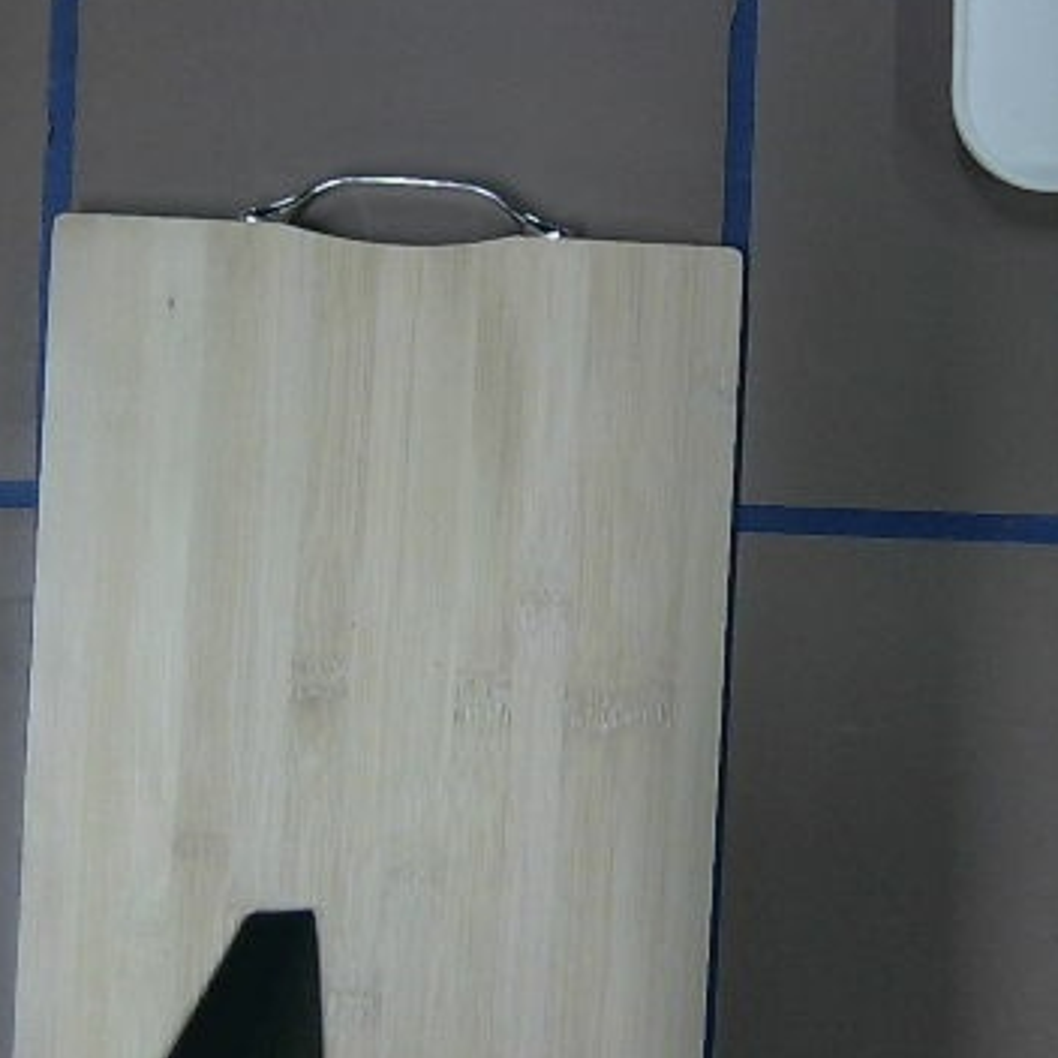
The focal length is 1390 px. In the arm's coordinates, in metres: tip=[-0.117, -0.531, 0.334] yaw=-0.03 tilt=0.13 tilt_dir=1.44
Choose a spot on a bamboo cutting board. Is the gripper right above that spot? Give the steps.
Bamboo cutting board: at (386, 542)
Spot straight below the gripper: (656, 625)
Error right in the image ≈ -0.095 m
Error up in the image ≈ 0.031 m
Image right, in the arm's axes = (cos(yaw), sin(yaw)) = (cos(-0.03), sin(-0.03)) = (1.000, -0.030)
Image up, in the arm's axes = (-sin(yaw), cos(yaw)) = (0.030, 1.000)
Move = error right · image right + error up · image up = -0.095 · (1.000, -0.030) + 0.031 · (0.030, 1.000) = (-0.094, 0.034) m
Goal = tip + move = (-0.117, -0.531) + (-0.094, 0.034) = (-0.211, -0.497) m
Length of the move = √((-0.094)² + 0.034²) = 0.100 m
Lined up (within 0.02 m)? 0.100 ≥ 0.02, so no
